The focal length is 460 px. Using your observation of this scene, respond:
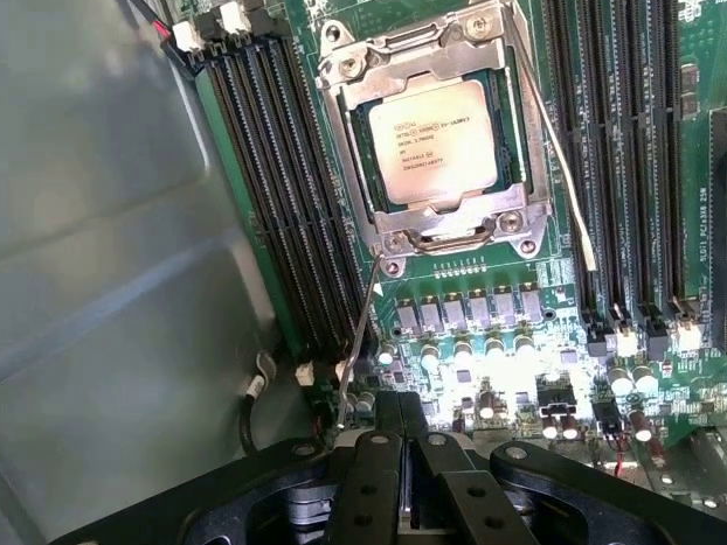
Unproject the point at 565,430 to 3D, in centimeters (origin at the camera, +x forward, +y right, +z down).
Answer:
(20.1, 8.9, 7.0)

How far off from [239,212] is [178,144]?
0.041m

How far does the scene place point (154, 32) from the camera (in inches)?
6.97

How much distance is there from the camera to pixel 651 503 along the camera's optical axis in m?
0.079

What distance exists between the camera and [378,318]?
21.4cm

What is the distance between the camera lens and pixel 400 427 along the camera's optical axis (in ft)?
0.387

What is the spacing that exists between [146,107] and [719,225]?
210 mm

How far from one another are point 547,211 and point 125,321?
0.500 ft

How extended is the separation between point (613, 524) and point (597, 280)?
12.0cm

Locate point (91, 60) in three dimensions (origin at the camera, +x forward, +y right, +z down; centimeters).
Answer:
(14.7, -8.7, -6.8)

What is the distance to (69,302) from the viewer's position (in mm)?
127

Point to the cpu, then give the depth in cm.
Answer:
(434, 140), 17.0 cm

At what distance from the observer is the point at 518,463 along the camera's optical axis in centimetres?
9.5

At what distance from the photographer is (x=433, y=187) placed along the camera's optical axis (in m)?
0.177

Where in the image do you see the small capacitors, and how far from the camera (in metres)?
(486, 405), 0.209 metres

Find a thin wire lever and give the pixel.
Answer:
(359, 337)

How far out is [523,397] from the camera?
21.1 cm

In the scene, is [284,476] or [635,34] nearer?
[284,476]

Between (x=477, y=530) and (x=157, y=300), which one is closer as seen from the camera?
(x=477, y=530)

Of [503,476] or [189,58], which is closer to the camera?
[503,476]
